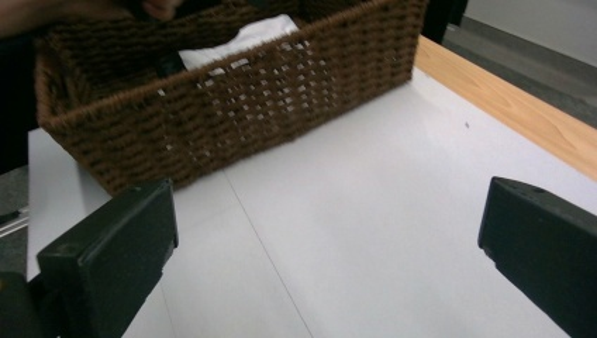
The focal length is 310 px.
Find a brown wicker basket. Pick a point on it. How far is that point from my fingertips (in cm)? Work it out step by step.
Where the fingertips would meet: pixel (322, 186), depth ≈ 11.2 cm
Brown wicker basket: pixel (145, 127), depth ≈ 25.6 cm
Forward = object depth − fingertip depth = 25.6 − 11.2 = 14.4 cm
Right of the fingertips ≈ -13.7 cm
Down from the fingertips ≈ -4.1 cm
Distance = √(forward² + right² + down²) = √(14.4² + (-13.7)² + (-4.1)²) = 20.3 cm
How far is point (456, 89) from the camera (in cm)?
42.2
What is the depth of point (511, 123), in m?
0.37
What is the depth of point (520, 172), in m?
0.30
